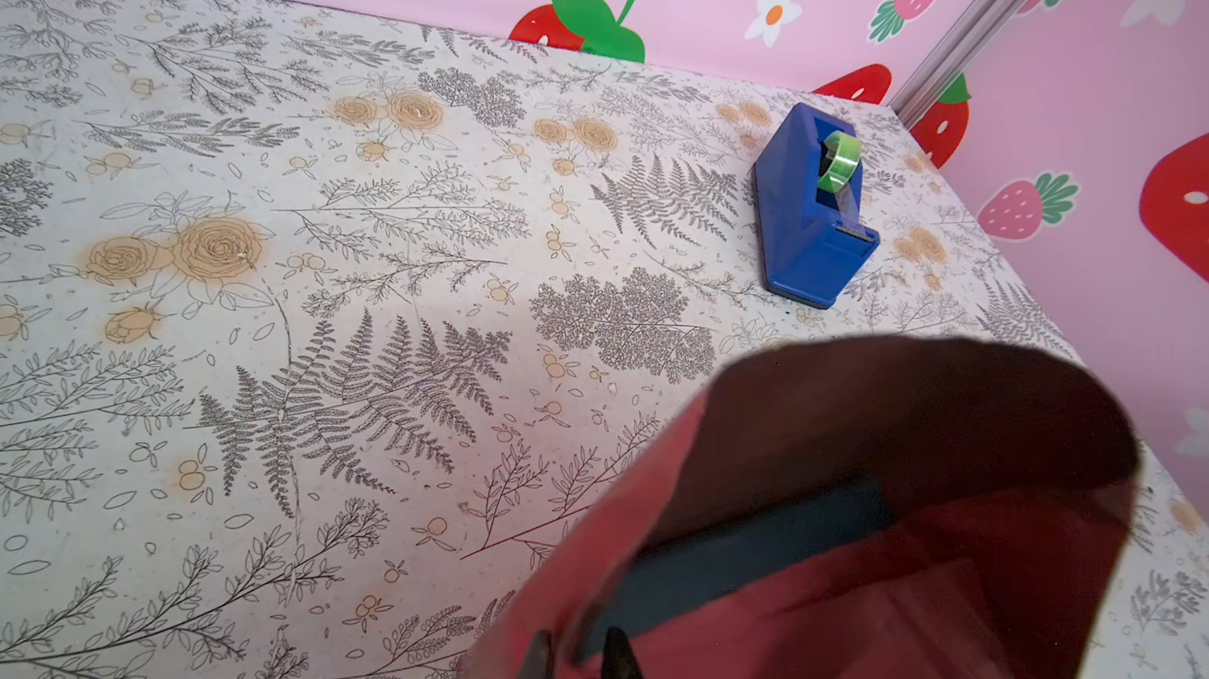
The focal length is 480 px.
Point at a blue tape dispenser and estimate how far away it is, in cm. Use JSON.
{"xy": [818, 243], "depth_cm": 34.9}
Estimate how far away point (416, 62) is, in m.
0.39
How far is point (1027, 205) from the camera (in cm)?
56.8
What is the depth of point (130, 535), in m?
0.20
